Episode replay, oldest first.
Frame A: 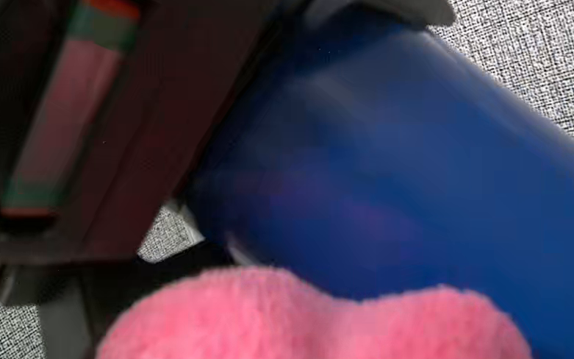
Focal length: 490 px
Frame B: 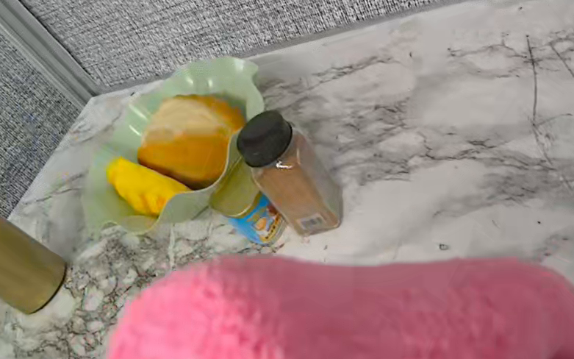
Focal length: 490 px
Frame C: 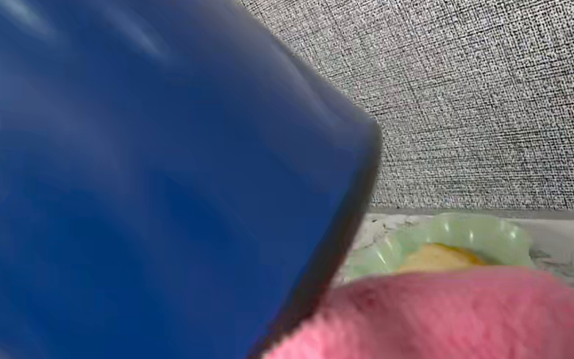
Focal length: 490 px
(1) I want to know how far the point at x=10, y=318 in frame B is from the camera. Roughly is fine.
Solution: 61 centimetres or so.
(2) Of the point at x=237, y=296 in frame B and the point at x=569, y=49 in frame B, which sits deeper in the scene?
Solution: I'd go with the point at x=569, y=49 in frame B.
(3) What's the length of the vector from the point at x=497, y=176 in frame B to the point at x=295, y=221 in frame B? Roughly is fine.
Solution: I'd say 17 centimetres.
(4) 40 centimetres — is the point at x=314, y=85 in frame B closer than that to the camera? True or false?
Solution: false
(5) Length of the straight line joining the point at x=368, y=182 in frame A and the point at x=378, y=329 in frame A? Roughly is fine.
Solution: Close to 2 centimetres.
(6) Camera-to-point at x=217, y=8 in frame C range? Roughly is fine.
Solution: Approximately 8 centimetres.
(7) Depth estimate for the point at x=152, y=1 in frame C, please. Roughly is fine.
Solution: Roughly 7 centimetres from the viewpoint.
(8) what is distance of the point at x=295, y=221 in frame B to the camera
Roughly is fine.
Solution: Maybe 42 centimetres.
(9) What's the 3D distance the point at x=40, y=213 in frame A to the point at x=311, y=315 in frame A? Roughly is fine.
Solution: Just about 4 centimetres.
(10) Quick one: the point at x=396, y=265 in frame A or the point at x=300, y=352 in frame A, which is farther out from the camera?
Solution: The point at x=396, y=265 in frame A is further away.
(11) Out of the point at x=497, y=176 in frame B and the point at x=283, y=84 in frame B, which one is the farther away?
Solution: I think the point at x=283, y=84 in frame B.
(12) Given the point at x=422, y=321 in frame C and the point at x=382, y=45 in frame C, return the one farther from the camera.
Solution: The point at x=382, y=45 in frame C is further.
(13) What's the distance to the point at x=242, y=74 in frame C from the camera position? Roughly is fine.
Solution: Its depth is about 7 centimetres.
